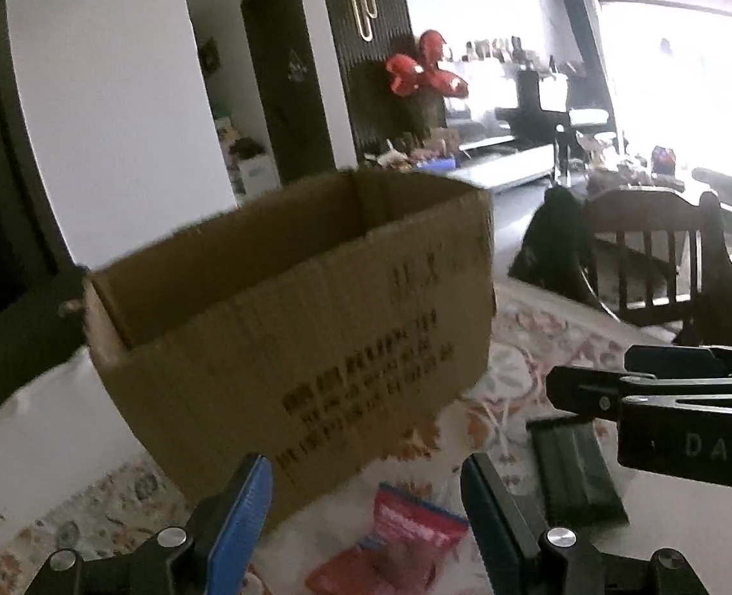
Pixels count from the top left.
Q: Find the distance between point 234,86 and the thin red packet seen at 389,559. Answer in inches.
A: Approximately 160.7 in.
Q: which one closer to camera, point 509,377 or the thin red packet seen at 389,559?
A: The thin red packet seen at 389,559.
Q: Does point 57,333 lie farther from the camera than point 349,563? True or false?
A: True.
